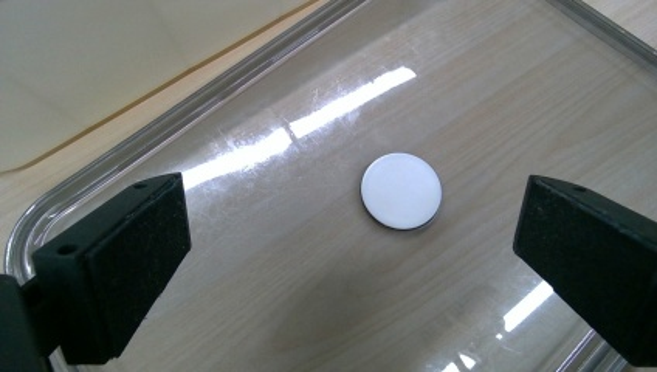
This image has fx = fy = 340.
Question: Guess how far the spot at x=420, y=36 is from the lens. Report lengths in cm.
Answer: Estimated at 18.3 centimeters.

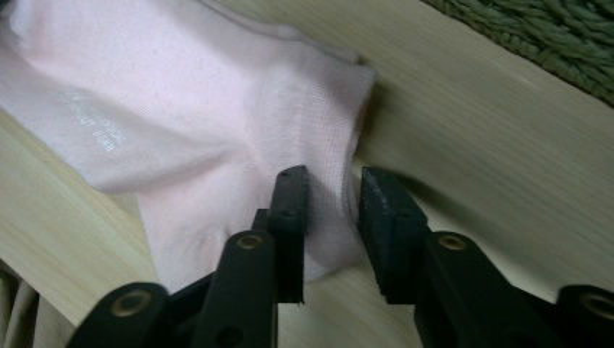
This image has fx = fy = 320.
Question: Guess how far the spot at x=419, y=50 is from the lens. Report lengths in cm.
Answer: Estimated at 11.1 centimeters.

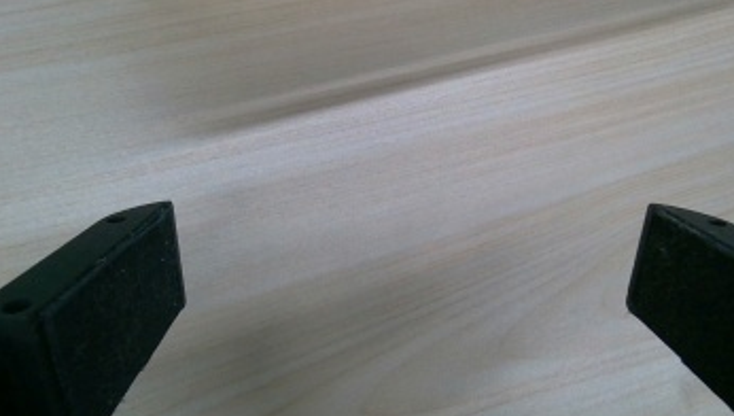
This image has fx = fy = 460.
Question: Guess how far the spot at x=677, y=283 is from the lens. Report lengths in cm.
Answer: Estimated at 8.1 centimeters.

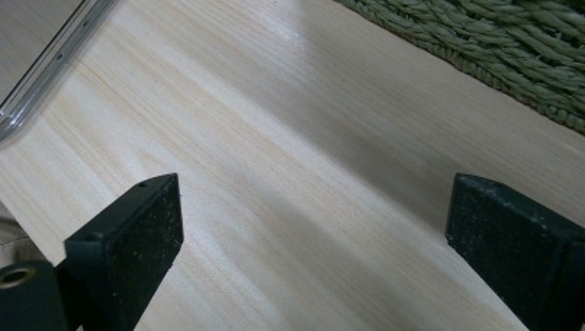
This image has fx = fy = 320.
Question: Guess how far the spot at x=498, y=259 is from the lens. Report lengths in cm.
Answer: Estimated at 7.4 centimeters.

